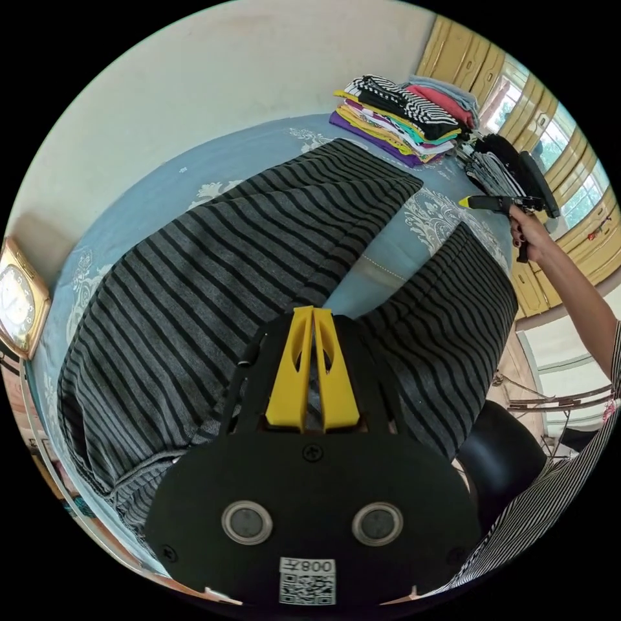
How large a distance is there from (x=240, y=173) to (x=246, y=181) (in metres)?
0.100

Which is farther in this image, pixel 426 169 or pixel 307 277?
pixel 426 169

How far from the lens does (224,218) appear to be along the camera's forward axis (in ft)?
0.937

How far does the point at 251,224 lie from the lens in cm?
30.0

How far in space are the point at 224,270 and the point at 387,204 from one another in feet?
1.268

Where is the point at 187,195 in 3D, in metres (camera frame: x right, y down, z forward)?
(-0.317, -0.307, 0.338)

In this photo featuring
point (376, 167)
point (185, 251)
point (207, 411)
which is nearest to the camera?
point (207, 411)

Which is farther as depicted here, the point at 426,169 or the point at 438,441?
the point at 426,169

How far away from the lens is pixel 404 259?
34.5 centimetres

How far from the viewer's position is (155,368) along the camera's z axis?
0.735 ft

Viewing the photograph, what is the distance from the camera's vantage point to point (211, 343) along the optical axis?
9.65 inches

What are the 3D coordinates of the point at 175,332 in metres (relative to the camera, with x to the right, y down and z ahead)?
(-0.219, 0.027, 0.243)

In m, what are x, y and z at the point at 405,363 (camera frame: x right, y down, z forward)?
(0.147, 0.075, 0.256)

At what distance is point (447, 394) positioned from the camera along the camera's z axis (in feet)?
0.832

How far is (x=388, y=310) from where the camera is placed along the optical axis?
0.286m

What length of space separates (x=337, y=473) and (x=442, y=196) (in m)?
0.781

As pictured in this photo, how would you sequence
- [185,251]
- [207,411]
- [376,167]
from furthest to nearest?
1. [376,167]
2. [185,251]
3. [207,411]

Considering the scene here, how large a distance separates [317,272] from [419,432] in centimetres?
32.2

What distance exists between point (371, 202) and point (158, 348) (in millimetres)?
516

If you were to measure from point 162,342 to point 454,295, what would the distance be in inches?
21.92

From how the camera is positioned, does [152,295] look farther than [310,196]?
No

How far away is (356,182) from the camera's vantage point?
0.363 meters

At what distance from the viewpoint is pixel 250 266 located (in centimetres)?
28.7
